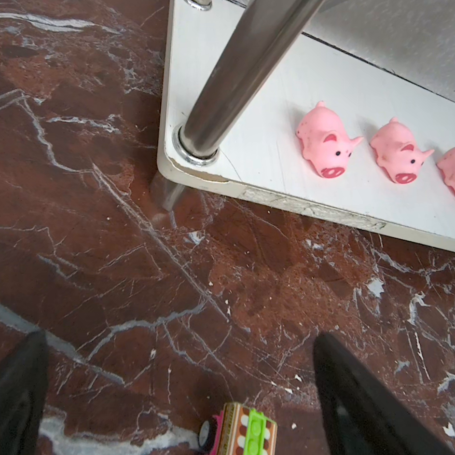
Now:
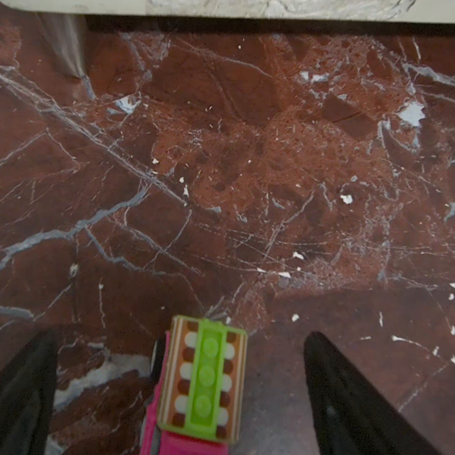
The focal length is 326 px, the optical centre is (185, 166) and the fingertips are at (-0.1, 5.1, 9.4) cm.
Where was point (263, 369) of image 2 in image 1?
out of view
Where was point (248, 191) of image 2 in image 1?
[268, 320]
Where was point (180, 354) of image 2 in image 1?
[238, 428]
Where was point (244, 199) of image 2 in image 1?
[265, 326]
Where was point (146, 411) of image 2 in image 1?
out of view
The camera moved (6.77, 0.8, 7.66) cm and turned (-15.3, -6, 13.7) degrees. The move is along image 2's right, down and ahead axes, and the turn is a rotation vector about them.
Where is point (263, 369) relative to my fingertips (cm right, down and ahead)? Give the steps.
Match in image 1: out of view, so can't triangulate
Estimated depth: about 13.5 cm
Right of the camera: about 3.3 cm
Down from the camera: about 7.9 cm
From the fingertips = (right, down, depth) - fingertips = (3.3, 7.9, 13.5) - (-0.1, 5.1, 9.4) = (3.4, 2.8, 4.1) cm
If I closed now, would that point be between the fingertips? no
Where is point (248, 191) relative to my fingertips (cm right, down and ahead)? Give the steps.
Match in image 1: (268, 320)
Lens distortion: small
With the camera's turn undone = (268, 320) rotated by (15.3, 6, -13.7) degrees = (321, 201)
Parallax in x = 321 - 248 = 73 px
Pixels from centre = 321 - 185 = 136 px
Depth = (focal length * move right - pixels from centre * move ahead) / parallax = (326 * 6.77 - 136 * 7.66) / 73 = (2207.02 - 1041.76) / 73 = 1165.26 / 73 = 16.0 cm
Right of the camera = (x - centre x) * depth / focal length = (248 - 185) * 16.0 / 326 = 3.1 cm
Down from the camera = (y - centre y) * depth / focal length = (191 - 166) * 16.0 / 326 = 1.2 cm
From the fingertips = (right, down, depth) - fingertips = (3.1, 1.2, 16.0) - (-0.1, 5.1, 9.4) = (3.2, -3.9, 6.6) cm
If I closed now, would that point be between the fingertips? no
